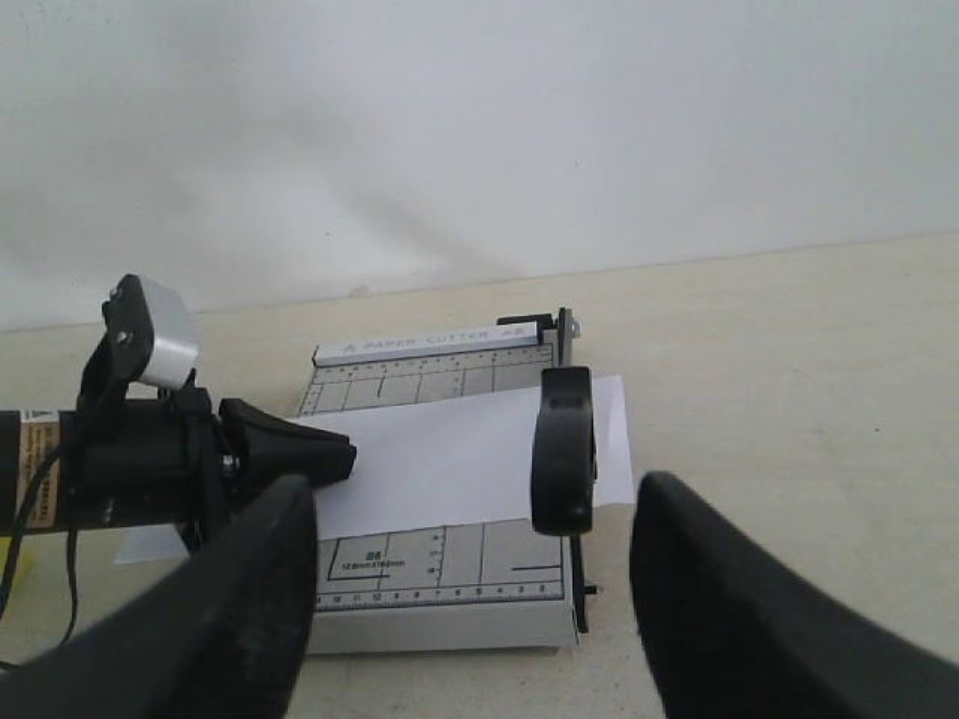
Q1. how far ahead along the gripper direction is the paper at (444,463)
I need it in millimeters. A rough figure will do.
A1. 271 millimetres

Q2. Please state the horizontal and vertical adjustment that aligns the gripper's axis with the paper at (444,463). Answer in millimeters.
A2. 16 millimetres left, then 152 millimetres down

